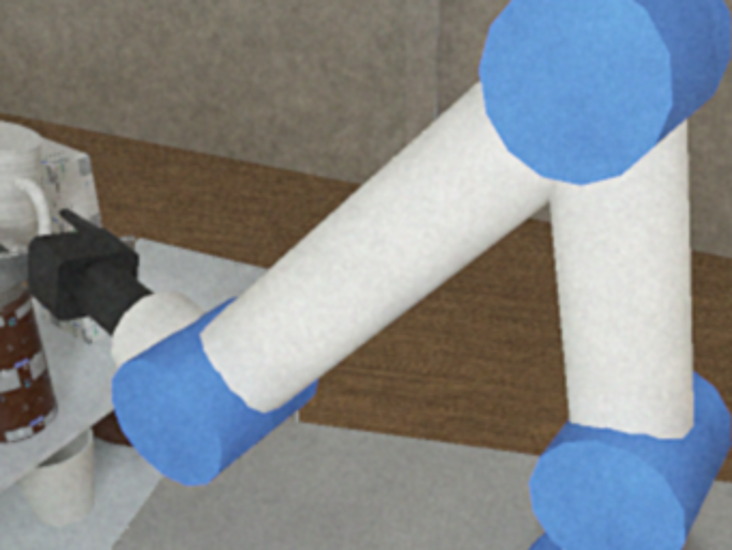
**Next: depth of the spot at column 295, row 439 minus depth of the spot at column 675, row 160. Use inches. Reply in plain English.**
About 12.6 inches further away.

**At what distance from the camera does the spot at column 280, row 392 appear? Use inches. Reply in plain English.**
Around 21.0 inches.

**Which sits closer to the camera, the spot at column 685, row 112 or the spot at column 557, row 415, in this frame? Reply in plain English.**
That's the spot at column 685, row 112.

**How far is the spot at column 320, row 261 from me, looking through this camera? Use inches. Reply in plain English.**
The depth is 19.0 inches.

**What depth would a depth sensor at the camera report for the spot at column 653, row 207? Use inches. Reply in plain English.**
Close to 16.1 inches.

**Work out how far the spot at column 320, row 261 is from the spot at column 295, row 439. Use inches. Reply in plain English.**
Just about 11.2 inches.

